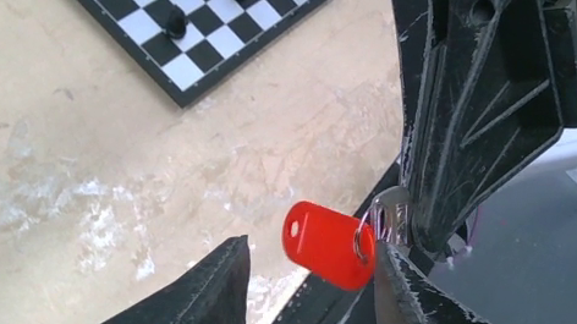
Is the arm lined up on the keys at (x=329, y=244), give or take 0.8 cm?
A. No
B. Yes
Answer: A
